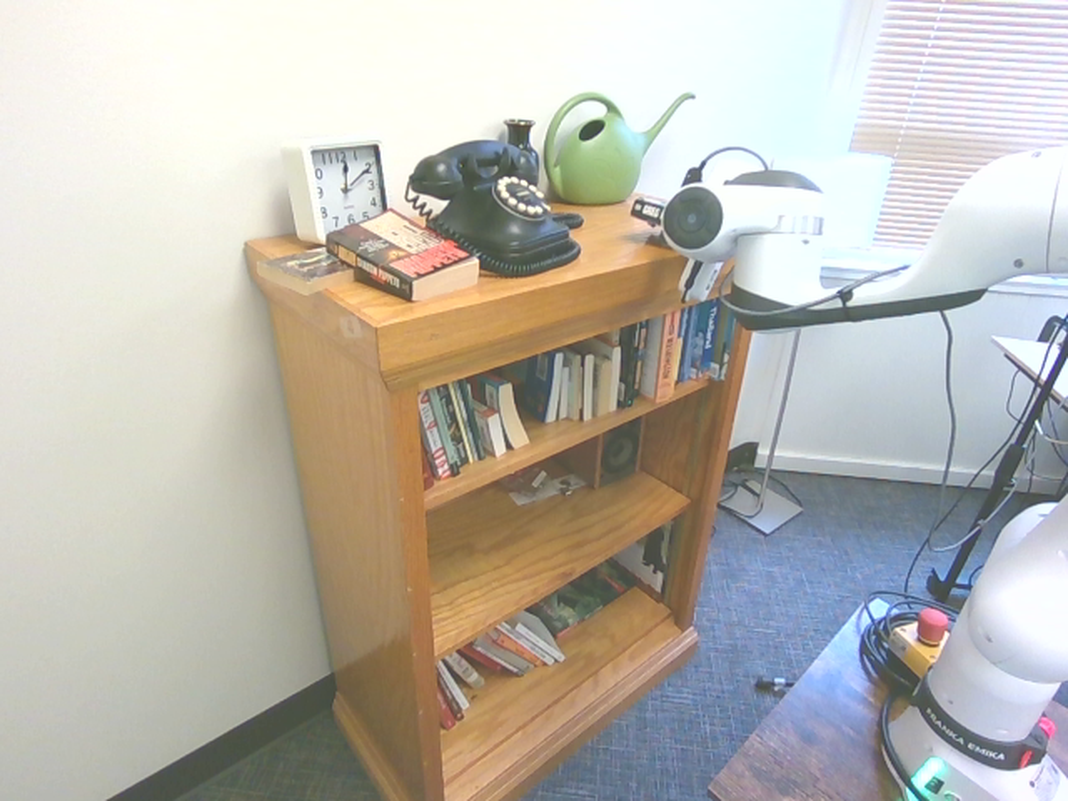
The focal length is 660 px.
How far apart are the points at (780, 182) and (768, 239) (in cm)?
6.1
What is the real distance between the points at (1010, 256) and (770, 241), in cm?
22.4
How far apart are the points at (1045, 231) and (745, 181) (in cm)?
29.0
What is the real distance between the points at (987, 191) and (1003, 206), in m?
0.021
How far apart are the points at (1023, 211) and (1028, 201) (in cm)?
0.8
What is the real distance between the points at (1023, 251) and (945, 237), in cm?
6.2
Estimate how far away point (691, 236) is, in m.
0.735
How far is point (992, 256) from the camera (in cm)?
58.7
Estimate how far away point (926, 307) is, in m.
0.643
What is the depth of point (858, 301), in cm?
68.6
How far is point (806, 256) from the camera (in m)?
0.730
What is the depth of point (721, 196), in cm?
71.8
